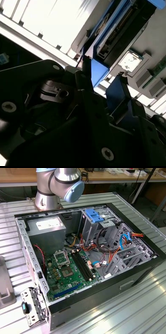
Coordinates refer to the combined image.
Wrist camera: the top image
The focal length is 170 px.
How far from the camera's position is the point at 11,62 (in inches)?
49.03

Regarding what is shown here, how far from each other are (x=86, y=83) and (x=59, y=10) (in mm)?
225

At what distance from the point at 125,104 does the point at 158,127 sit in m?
0.03

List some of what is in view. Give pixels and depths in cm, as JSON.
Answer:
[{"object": "disk", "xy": [119, 30], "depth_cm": 15.3}]

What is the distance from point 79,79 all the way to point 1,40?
4.059 feet

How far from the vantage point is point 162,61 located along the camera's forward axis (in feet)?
1.01

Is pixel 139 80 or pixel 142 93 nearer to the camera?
pixel 139 80

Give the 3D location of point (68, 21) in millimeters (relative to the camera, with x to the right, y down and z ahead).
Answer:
(-27, -111, 299)

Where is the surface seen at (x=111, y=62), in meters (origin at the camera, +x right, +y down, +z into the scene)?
(0.029, -0.020, 0.167)

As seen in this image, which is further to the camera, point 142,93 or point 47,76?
point 142,93

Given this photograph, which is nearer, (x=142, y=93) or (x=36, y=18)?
(x=36, y=18)

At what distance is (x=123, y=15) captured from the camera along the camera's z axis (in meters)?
0.15

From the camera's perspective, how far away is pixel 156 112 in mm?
389

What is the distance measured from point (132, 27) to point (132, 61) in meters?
0.17

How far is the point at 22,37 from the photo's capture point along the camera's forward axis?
0.32 m

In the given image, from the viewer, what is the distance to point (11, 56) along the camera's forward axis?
1222mm

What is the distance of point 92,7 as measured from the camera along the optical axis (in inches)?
11.28

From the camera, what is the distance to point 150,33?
295mm
